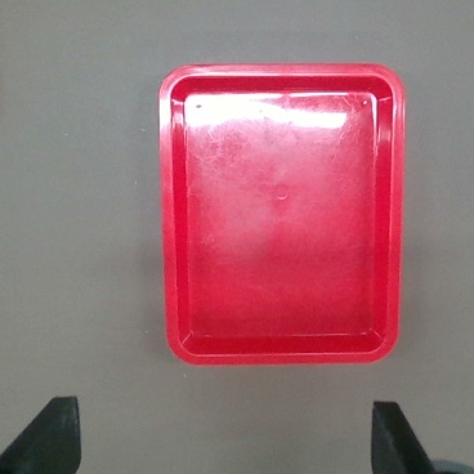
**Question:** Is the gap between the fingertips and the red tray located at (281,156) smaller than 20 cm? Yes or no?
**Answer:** no

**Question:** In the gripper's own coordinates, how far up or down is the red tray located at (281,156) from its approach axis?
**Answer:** 9.6 cm up

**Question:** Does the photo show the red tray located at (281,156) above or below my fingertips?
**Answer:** above

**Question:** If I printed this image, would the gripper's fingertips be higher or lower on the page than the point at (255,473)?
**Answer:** higher

